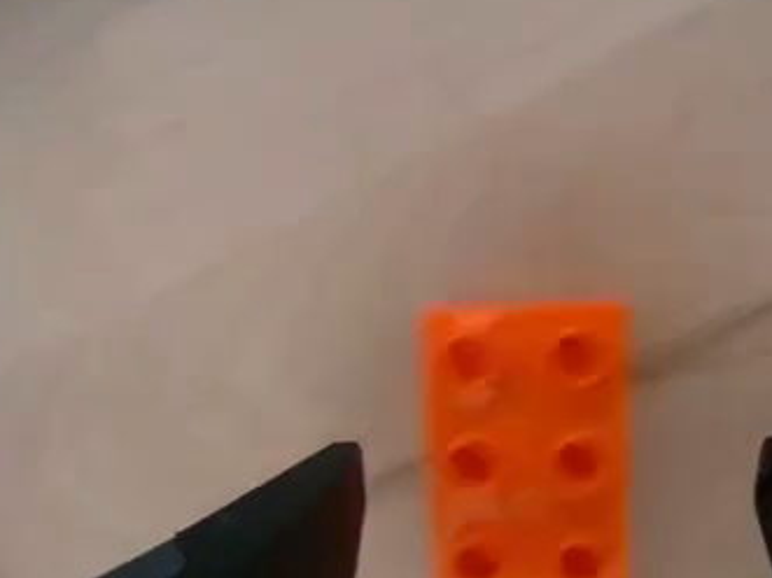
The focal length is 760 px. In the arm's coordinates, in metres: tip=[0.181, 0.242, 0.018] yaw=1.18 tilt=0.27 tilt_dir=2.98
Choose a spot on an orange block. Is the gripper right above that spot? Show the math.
Orange block: pixel (528, 495)
Spot straight below the gripper: (559, 472)
Gap right in the image ~ -0.005 m
Gap up in the image ~ -0.004 m
Image right, in the arm's axes = (cos(yaw), sin(yaw)) = (cos(1.18), sin(1.18)) = (0.381, 0.925)
Image up, in the arm's axes = (-sin(yaw), cos(yaw)) = (-0.925, 0.381)
Move = gap right * image right + gap up * image up = -0.005 * (0.381, 0.925) + (-0.004) * (-0.925, 0.381) = (0.002, -0.006) m
New position = tip + move = (0.181, 0.242) + (0.002, -0.006) = (0.183, 0.236) m
Length of the move = sqrt(0.002**2 + (-0.006)**2) = 0.006 m
Lined up (within 0.02 m)? 0.006 < 0.02, so yes
